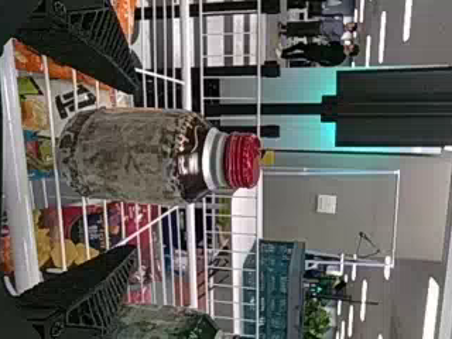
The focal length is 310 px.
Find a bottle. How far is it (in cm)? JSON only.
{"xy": [136, 154], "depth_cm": 18.6}
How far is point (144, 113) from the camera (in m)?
0.20
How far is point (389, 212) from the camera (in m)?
1.98
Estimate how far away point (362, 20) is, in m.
6.85
